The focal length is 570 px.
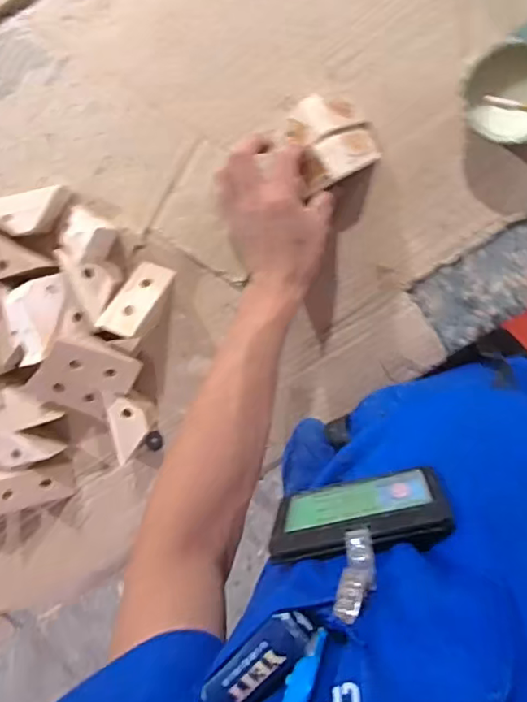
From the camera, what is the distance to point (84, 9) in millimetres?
536

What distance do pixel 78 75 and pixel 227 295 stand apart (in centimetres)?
24.9

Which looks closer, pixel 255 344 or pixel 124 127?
pixel 255 344

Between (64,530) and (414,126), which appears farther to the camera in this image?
(64,530)

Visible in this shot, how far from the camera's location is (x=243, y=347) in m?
0.450

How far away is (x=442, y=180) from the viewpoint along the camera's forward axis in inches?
20.06

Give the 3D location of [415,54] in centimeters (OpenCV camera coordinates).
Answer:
(13.8, -27.0, 49.3)

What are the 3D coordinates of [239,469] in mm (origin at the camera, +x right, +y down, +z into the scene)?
(-16, 86, 433)

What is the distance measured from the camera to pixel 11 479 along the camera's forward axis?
1.945ft

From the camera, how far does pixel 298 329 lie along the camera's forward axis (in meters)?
0.551

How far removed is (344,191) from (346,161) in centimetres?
3.5

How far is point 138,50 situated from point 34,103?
11.0cm

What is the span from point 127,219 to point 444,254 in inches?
11.97

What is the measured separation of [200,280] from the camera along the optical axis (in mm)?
558

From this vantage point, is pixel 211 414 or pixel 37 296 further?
pixel 37 296

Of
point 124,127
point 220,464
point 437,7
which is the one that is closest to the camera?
point 220,464

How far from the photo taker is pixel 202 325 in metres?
0.565

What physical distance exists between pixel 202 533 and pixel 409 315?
10.70 inches

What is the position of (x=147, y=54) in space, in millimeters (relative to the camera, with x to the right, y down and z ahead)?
(-107, -279, 532)

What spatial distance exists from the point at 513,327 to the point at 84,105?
0.989 m

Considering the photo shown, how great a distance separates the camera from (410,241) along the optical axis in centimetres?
52.3

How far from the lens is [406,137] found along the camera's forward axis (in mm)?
507

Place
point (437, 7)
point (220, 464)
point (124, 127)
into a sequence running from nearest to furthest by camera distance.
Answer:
point (220, 464)
point (437, 7)
point (124, 127)
